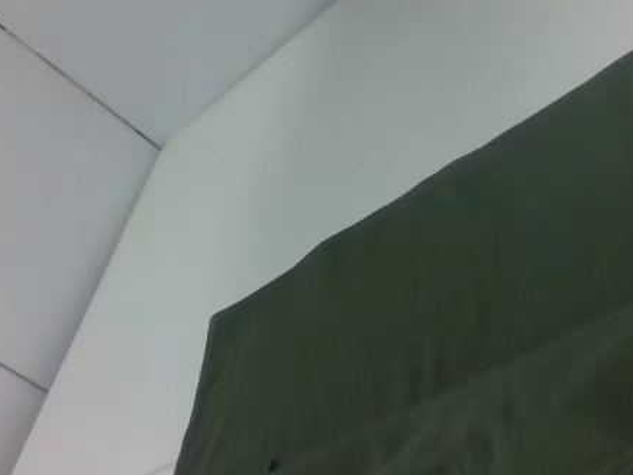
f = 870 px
Of pixel <549, 142> and pixel <170, 375>, the one farther from the camera is pixel <170, 375>.
Looking at pixel <501, 338> and pixel <275, 278>, the one further back is pixel <275, 278>.
From the lens, pixel <423, 377> is about 19.1in away.
Out of pixel <626, 161> and pixel <148, 51>, closest to the camera is pixel <626, 161>.
In the real scene, pixel <170, 375> and pixel <626, 161> are separated by 17.1in, point to point.
